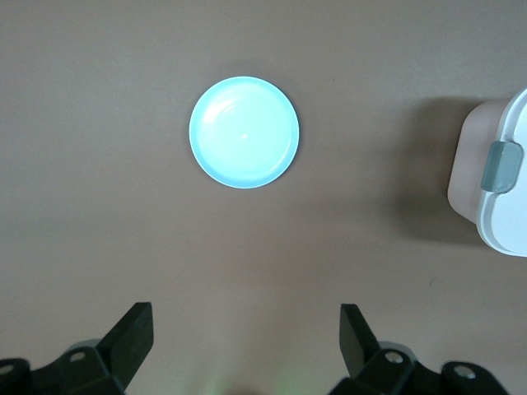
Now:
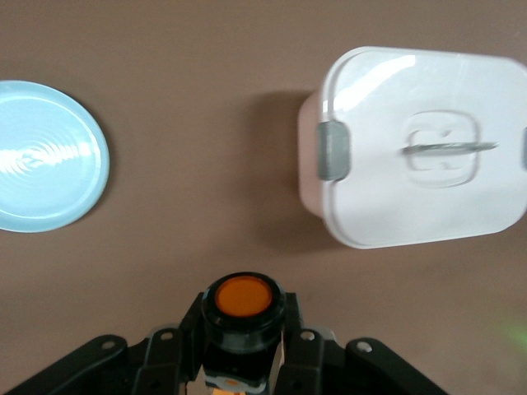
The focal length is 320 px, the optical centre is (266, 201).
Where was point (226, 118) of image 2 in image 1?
[395, 117]
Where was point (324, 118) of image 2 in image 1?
[501, 138]
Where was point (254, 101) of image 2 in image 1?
[424, 104]
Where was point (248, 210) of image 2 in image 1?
[396, 197]
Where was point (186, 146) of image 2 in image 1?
[357, 137]
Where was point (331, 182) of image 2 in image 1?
[493, 193]
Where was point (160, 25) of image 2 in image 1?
[358, 32]
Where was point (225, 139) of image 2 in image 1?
[391, 135]
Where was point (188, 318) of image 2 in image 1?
on the gripper
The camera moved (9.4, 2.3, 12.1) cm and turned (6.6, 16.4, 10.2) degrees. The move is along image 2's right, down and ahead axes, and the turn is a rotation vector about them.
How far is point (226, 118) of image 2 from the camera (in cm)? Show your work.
In image 1: (395, 117)
Lens distortion: small
Corrected for the turn = (395, 117) rotated by (-6.6, -16.4, -10.2) degrees = (284, 148)
Shift in x = 284 - 226 = 58 px
Pixels from centre = 284 - 266 = 18 px
Depth = (focal length * move right - pixels from centre * move ahead) / shift = (320 * 9.4 - 18 * 12.1) / 58 = (3008 - 217.8) / 58 = 2790.2 / 58 = 48.1 cm
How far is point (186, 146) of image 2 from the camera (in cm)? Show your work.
In image 1: (357, 137)
Lens distortion: small
Corrected for the turn = (357, 137) rotated by (-6.6, -16.4, -10.2) degrees = (254, 170)
Shift in x = 254 - 186 = 68 px
Pixels from centre = 254 - 266 = -12 px
Depth = (focal length * move right - pixels from centre * move ahead) / shift = (320 * 9.4 - (-12) * 12.1) / 68 = (3008 - (-145.2)) / 68 = 3153.2 / 68 = 46.4 cm
